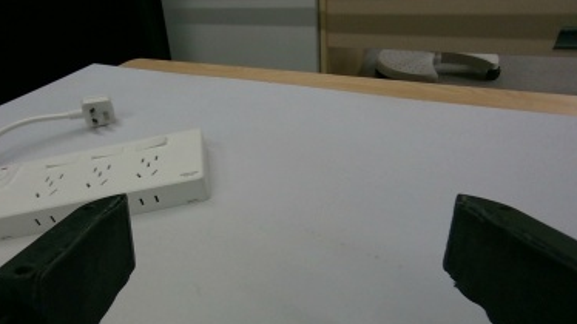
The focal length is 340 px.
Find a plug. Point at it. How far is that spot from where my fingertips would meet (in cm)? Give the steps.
Where the fingertips would meet: at (283, 209), depth ≈ 11.2 cm
Plug: at (97, 104), depth ≈ 40.9 cm
Ahead = object depth - fingertip depth = 40.9 - 11.2 = 29.7 cm
Right of the fingertips ≈ -20.3 cm
Down from the fingertips ≈ -10.7 cm
Total distance = √(ahead² + right² + down²) = √(29.7² + (-20.3)² + (-10.7)²) = 37.5 cm
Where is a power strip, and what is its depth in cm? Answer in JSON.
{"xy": [30, 193], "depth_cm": 28.6}
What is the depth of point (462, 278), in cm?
8.8
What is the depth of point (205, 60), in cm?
179.2
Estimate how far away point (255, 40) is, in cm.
158.7
